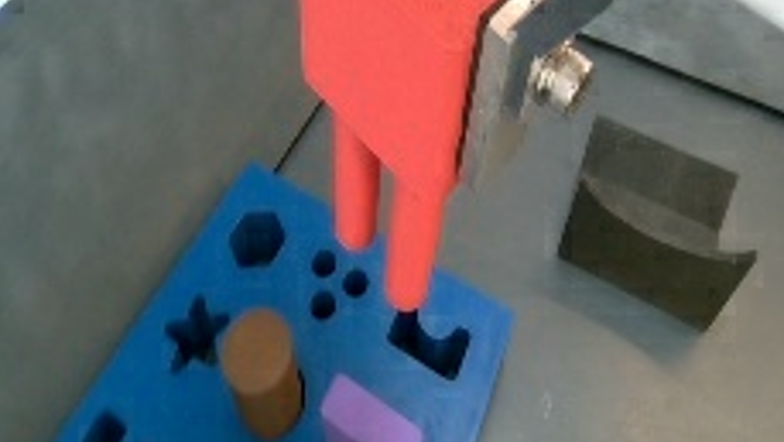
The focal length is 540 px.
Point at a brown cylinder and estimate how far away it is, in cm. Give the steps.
Position in the image: (258, 364)
Opposite edges: (228, 381), (295, 366)
Span in pixels = sqrt((295 - 228)**2 + (381 - 366)**2) = 69 px
Actual span ~ 3.7 cm
Distance from the camera = focal length * actual span / span in pixels = 540 * 3.7 / 69 = 29.0 cm
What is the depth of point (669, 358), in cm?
40.6
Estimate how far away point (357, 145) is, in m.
0.171
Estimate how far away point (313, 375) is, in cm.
35.1
